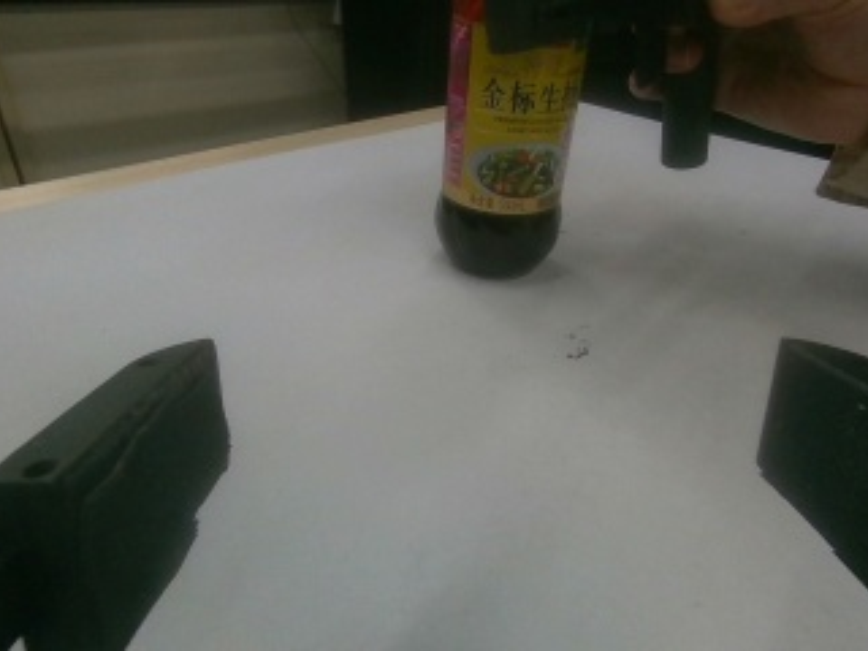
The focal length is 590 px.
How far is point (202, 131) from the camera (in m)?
1.548
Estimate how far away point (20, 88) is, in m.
1.203
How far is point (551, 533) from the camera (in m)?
0.173
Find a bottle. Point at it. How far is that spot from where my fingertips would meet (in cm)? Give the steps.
Where the fingertips would meet: pixel (484, 359), depth ≈ 11.2 cm
Bottle: pixel (514, 90), depth ≈ 24.5 cm
Ahead = object depth - fingertip depth = 24.5 - 11.2 = 13.3 cm
Right of the fingertips ≈ 2.5 cm
Down from the fingertips ≈ -10.4 cm
Distance = √(ahead² + right² + down²) = √(13.3² + 2.5² + (-10.4)²) = 17.1 cm
